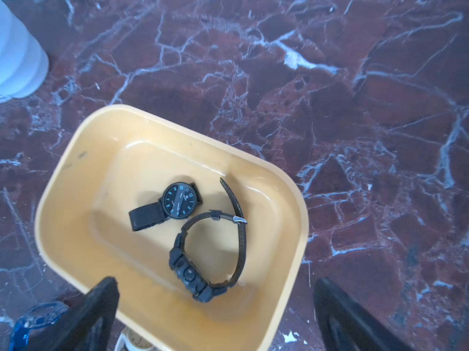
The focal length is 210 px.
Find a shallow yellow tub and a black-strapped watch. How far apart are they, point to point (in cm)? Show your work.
Shallow yellow tub: pixel (130, 152), depth: about 27.4 cm
Black-strapped watch: pixel (203, 290), depth: about 18.4 cm
Difference across the image: about 15.8 cm
Depth difference = 27.4 - 18.4 = 9.0 cm
Total distance = sqrt(difference across the image^2 + depth difference^2) = sqrt(15.8^2 + 9.0^2) = 18.2 cm
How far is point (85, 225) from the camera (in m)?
0.26
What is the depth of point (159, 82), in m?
0.29
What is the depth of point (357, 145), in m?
0.23
